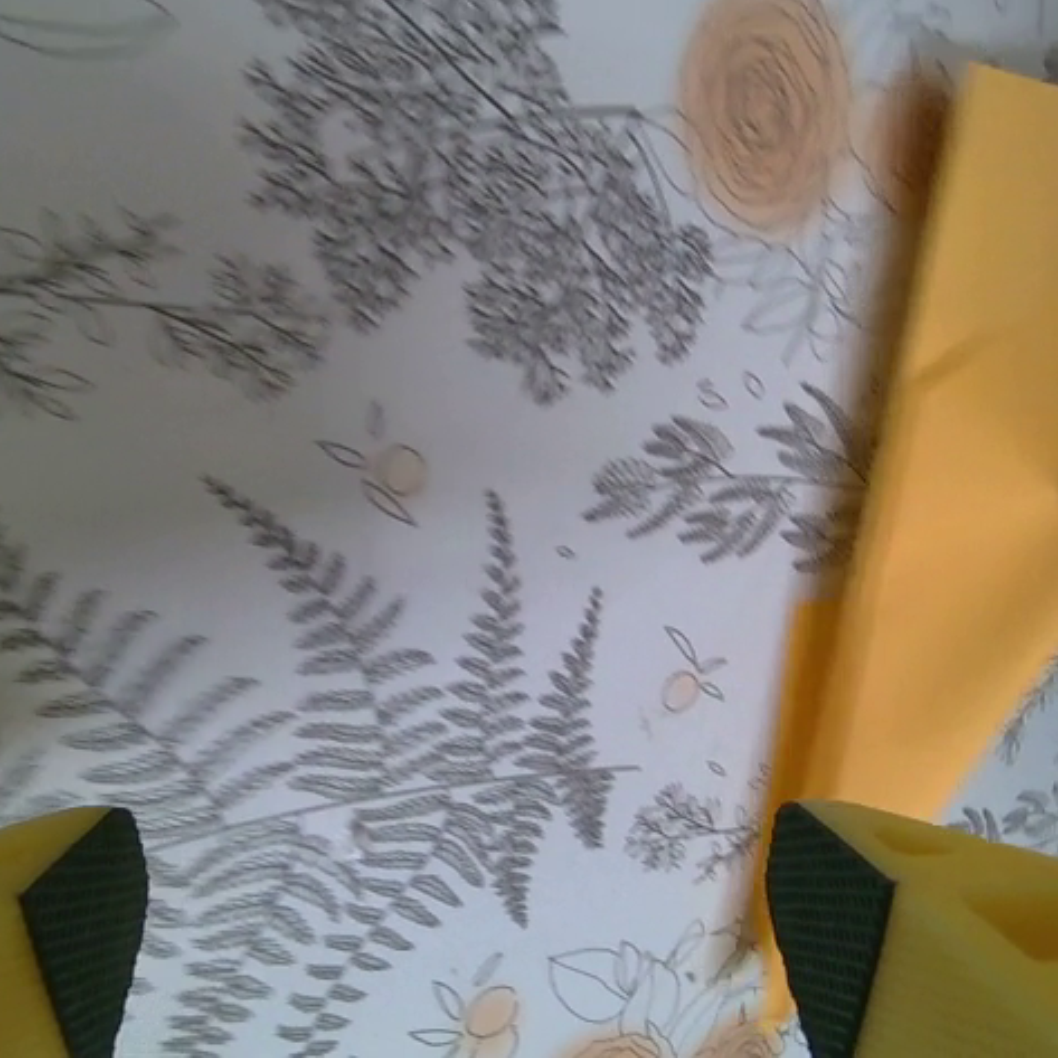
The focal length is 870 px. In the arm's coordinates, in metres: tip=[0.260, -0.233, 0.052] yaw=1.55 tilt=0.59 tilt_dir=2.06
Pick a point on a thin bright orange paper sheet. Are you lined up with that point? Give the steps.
Thin bright orange paper sheet: at (980, 564)
Where the gripper would land: (316, 718)
Error right in the image ≈ 0.137 m
Error up in the image ≈ 0.009 m
Image right, in the arm's axes = (cos(yaw), sin(yaw)) = (cos(1.55), sin(1.55)) = (0.021, 1.000)
Image up, in the arm's axes = (-sin(yaw), cos(yaw)) = (-1.000, 0.021)
Move = error right * image right + error up * image up = 0.137 * (0.021, 1.000) + 0.009 * (-1.000, 0.021) = (-0.006, 0.137) m
New position = tip + move = (0.260, -0.233) + (-0.006, 0.137) = (0.254, -0.096) m
Distance to move = sqrt((-0.006)^2 + 0.137^2) = 0.137 m
Lined up (within 0.02 m)? 0.137 >= 0.02, so no
